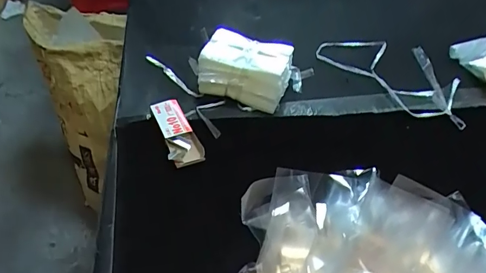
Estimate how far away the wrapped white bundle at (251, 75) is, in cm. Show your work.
Edge pixels: (197, 58), (288, 81)
Actual size ≈ 11.0 cm
Size in pixels = √((288 − 197)² + (81 − 58)²) = 94 px
Focal length ≈ 410 px
Distance = focal length × actual size / size in pixels = 410 × 11.0 / 94 = 48.0 cm
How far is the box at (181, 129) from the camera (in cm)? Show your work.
Edge pixels: (166, 100), (190, 164)
Actual size ≈ 7.0 cm
Size in pixels = √((190 − 166)² + (164 − 100)²) = 68 px
Distance = focal length × actual size / size in pixels = 410 × 7.0 / 68 = 42.2 cm
